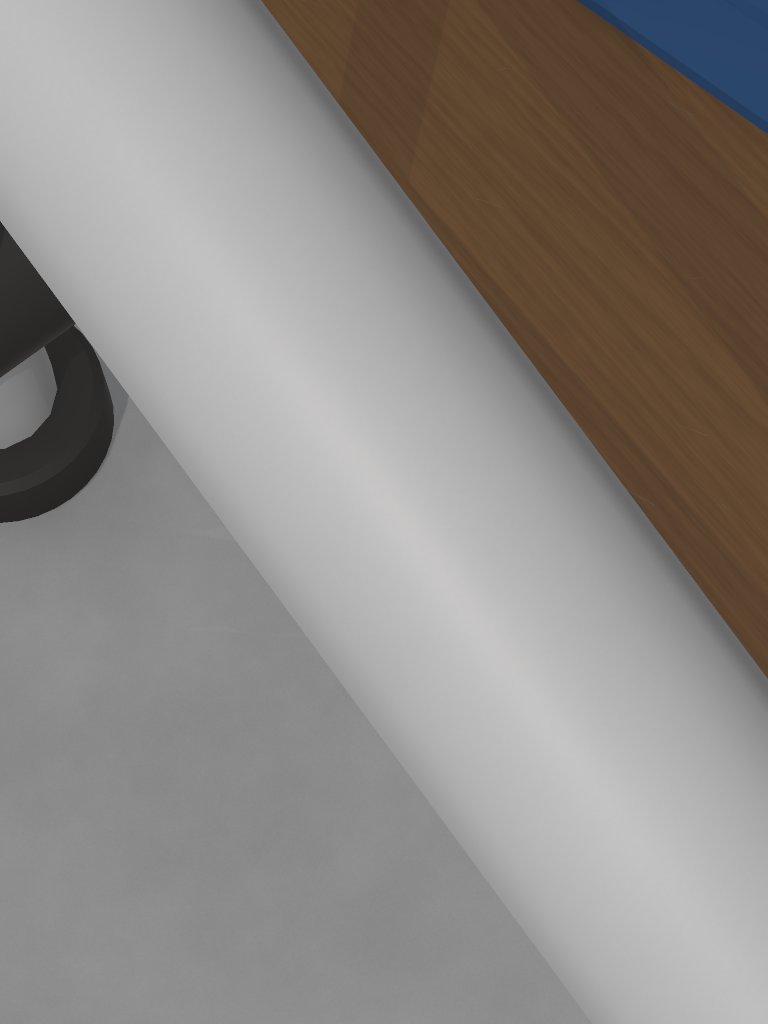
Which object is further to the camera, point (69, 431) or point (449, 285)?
point (69, 431)

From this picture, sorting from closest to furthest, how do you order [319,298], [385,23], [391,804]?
[319,298] < [391,804] < [385,23]

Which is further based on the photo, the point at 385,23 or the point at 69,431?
the point at 385,23

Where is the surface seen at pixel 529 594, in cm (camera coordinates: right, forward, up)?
(2.1, 23.7, -1.2)

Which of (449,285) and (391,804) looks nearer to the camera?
(449,285)

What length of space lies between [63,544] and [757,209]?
3.885 feet

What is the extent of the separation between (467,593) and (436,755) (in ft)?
0.09

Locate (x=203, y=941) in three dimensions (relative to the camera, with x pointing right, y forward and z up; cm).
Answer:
(-7.1, 64.3, -16.8)

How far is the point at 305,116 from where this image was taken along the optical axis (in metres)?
0.25

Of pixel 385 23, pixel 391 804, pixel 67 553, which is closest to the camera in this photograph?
pixel 391 804

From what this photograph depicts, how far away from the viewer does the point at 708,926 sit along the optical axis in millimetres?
236

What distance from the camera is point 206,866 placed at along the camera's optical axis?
65.4cm

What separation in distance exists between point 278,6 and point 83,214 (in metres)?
1.67

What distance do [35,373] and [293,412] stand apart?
448 mm

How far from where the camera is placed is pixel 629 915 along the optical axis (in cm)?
23.8

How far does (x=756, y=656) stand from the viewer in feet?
4.99

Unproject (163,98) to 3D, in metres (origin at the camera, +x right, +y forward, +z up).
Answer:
(-0.032, 0.240, 0.060)

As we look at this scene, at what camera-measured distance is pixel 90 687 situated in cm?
68.4

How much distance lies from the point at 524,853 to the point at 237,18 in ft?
0.43

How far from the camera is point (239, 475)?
9.68 inches

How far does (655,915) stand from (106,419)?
0.51 m

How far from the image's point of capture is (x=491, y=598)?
23.7 centimetres

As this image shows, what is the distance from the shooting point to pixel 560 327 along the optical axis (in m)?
1.66
